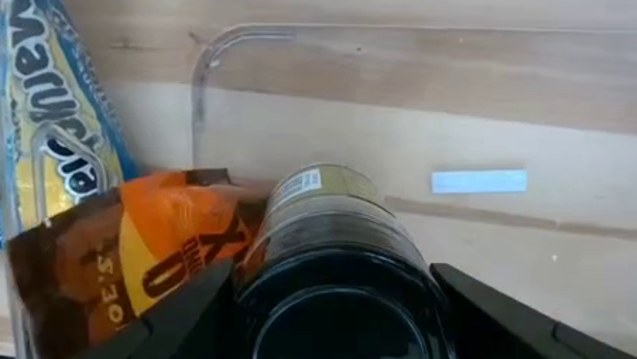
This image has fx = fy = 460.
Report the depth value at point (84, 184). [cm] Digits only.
16
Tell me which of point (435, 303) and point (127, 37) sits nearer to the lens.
point (435, 303)
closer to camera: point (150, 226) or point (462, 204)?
point (150, 226)
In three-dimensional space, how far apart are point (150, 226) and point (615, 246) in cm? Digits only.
19
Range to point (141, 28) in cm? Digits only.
19
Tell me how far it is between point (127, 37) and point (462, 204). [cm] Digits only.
16
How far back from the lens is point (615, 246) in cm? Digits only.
21
